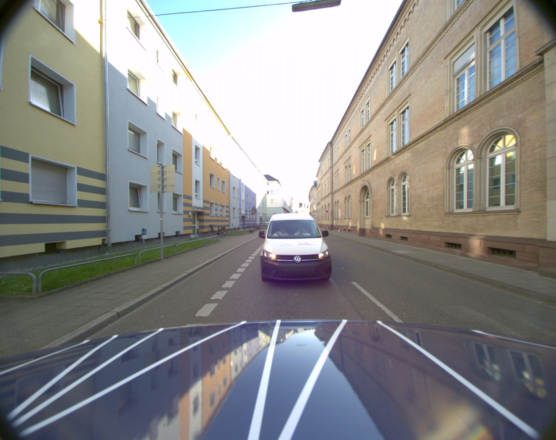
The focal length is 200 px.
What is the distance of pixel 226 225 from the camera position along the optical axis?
2276 centimetres

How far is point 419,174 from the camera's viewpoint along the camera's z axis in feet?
34.7

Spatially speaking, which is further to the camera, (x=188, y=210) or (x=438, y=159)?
(x=188, y=210)

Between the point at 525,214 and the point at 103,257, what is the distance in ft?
43.0

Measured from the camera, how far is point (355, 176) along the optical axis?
67.8 ft

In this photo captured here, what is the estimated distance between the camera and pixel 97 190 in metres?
7.52

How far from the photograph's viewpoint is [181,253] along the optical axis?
8.92 meters

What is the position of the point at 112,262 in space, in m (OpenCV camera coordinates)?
(-5.56, 1.33, 6.50)

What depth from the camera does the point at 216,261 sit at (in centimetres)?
809

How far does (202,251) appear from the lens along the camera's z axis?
33.0ft

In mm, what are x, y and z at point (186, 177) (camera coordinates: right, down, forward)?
(-6634, -3191, 13962)

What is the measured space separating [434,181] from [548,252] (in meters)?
5.37

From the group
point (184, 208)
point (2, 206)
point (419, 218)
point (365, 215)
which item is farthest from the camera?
point (365, 215)

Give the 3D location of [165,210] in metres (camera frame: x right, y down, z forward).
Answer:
(-6.76, -0.68, 11.59)

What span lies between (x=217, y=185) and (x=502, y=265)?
2008 cm

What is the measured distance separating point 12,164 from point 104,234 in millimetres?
3331

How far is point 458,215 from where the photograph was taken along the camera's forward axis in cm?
830

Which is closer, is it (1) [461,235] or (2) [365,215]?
(1) [461,235]

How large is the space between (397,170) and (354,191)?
8522mm

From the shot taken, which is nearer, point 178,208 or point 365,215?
point 178,208

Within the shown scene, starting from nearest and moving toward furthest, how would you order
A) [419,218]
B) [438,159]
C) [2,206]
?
[2,206], [438,159], [419,218]

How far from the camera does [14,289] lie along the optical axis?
13.7 ft

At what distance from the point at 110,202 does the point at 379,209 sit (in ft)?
53.9
